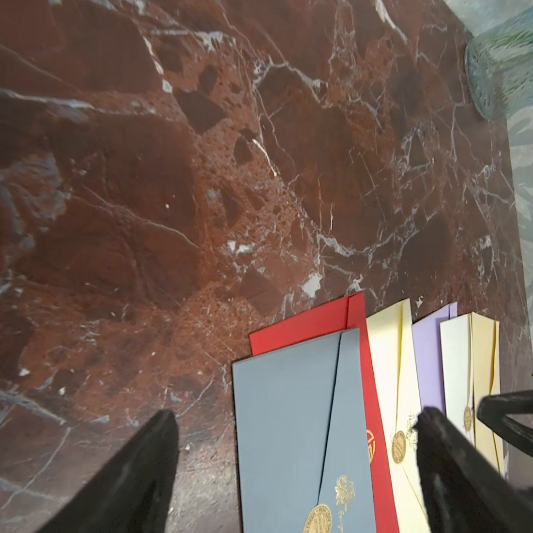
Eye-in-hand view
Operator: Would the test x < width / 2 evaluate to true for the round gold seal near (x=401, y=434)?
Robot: no
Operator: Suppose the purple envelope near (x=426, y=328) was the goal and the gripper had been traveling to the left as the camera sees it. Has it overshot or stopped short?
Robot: overshot
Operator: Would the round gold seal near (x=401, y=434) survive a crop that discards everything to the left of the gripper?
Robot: yes
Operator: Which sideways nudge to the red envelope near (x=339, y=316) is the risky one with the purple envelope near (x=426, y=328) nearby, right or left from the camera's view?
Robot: right
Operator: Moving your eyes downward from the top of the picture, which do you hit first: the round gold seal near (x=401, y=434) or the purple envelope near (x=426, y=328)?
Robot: the purple envelope
